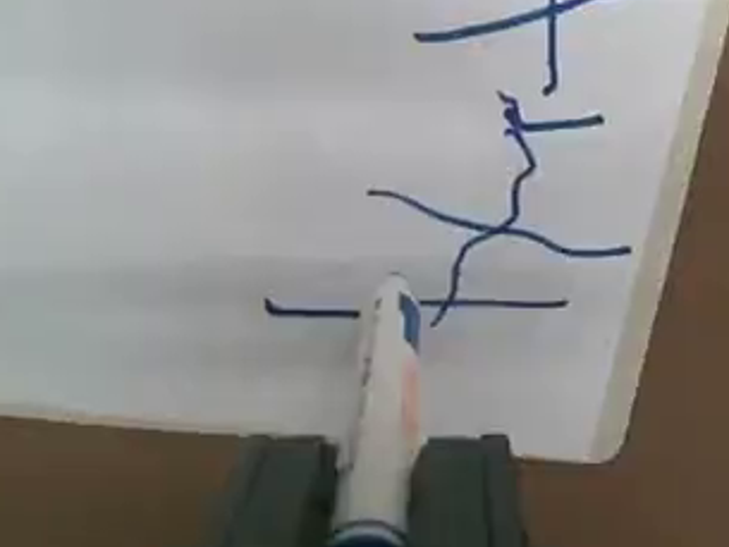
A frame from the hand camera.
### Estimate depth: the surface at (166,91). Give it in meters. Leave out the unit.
0.259

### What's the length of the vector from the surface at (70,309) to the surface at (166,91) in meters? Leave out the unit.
0.075

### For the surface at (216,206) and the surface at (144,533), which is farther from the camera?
surface at (144,533)

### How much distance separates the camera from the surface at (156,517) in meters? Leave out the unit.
0.322

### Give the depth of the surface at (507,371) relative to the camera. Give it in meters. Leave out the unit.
0.297

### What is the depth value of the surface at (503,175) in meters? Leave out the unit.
0.269

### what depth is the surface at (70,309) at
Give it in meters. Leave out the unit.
0.288

